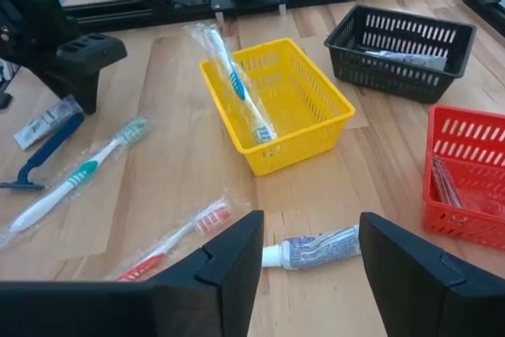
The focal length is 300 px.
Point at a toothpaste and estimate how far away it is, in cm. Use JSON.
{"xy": [305, 252], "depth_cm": 24.0}
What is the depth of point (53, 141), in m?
0.338
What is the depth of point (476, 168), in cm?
29.7
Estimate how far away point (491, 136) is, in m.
0.278
